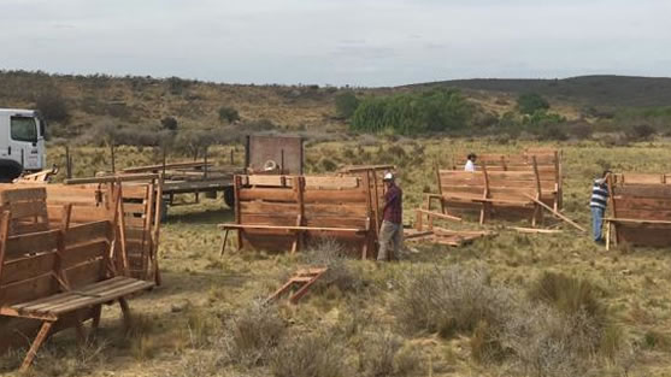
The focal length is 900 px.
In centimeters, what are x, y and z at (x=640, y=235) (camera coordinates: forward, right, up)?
(1686, 552, -86)

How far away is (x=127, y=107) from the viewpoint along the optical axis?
7652 centimetres

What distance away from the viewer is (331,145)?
52591 millimetres

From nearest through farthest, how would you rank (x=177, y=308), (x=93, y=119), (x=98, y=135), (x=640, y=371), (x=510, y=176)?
(x=640, y=371)
(x=177, y=308)
(x=510, y=176)
(x=98, y=135)
(x=93, y=119)

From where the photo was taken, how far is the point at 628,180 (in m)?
19.2

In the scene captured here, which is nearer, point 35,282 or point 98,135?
point 35,282

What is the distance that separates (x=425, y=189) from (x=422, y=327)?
14.8m

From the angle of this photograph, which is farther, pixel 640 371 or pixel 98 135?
pixel 98 135

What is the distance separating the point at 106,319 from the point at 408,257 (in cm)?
621

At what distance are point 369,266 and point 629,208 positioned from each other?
18.5 feet

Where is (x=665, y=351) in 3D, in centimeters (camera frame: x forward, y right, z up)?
(920, 326, -161)

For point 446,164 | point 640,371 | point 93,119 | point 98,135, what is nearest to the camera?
point 640,371

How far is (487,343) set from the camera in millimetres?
8917

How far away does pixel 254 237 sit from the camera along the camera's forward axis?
1578 cm

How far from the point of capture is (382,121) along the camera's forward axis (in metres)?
73.2

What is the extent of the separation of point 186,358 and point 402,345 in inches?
87.5

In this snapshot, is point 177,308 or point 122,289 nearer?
point 122,289

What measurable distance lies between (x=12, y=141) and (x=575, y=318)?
55.6 feet

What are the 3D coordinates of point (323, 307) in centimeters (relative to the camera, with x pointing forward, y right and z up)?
(1099, -15, -146)

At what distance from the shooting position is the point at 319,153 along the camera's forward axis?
1654 inches

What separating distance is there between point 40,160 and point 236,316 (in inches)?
624

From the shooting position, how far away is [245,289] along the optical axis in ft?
40.4

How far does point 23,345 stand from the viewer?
8.57m
